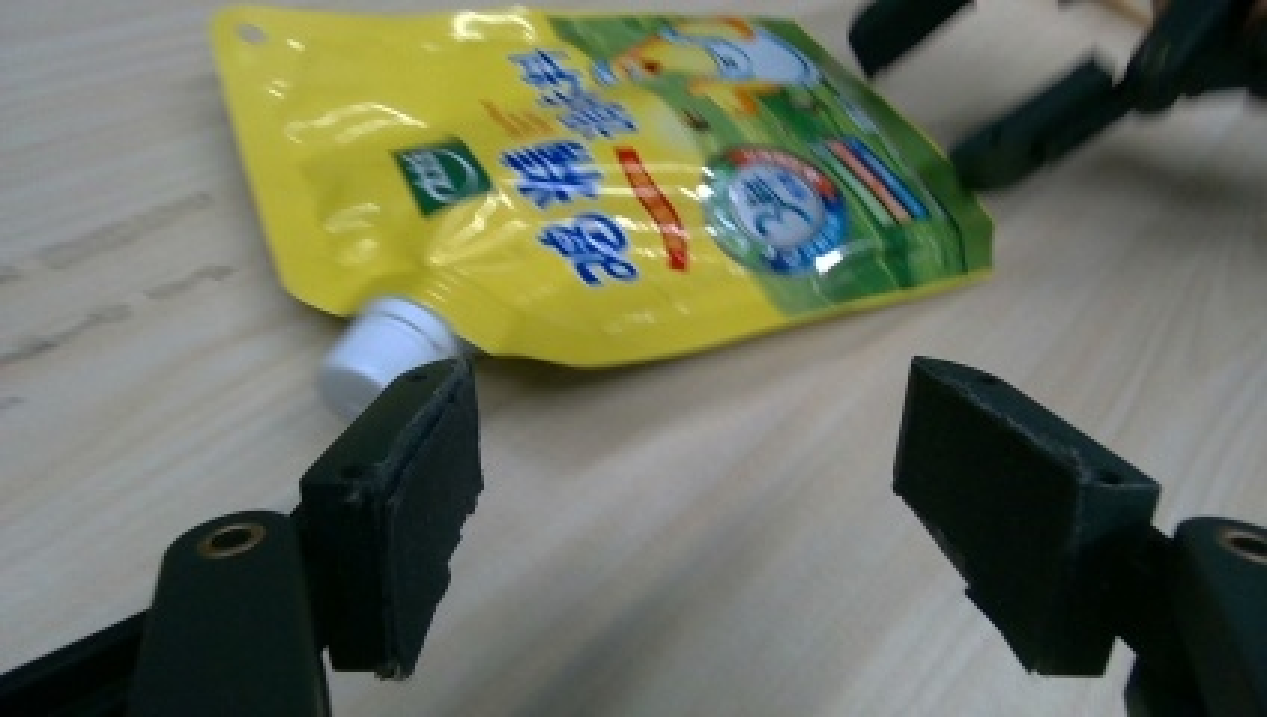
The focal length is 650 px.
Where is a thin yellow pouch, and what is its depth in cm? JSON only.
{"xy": [626, 186], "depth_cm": 17.1}
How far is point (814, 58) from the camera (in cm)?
23.3
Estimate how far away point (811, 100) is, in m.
0.209
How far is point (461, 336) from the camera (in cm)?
13.4
